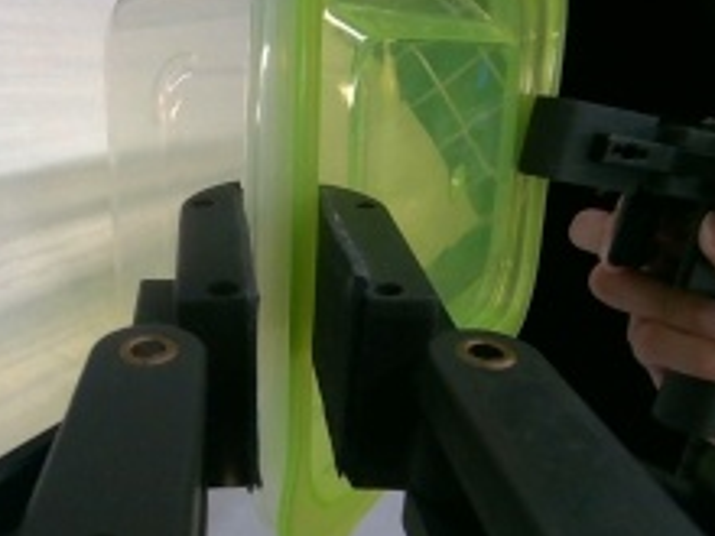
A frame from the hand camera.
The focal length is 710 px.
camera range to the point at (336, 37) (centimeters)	18.7
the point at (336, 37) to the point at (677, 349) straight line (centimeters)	18.5
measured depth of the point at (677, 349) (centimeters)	29.0
